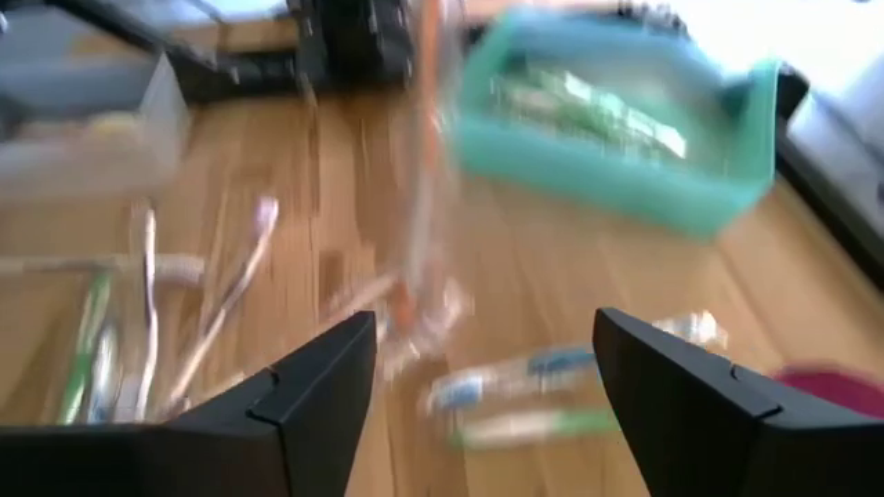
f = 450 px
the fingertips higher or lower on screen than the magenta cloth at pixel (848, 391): higher
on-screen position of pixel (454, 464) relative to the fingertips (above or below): below
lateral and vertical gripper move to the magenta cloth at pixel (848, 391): 9.2in to the right, 4.8in down
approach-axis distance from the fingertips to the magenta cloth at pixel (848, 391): 5.1in
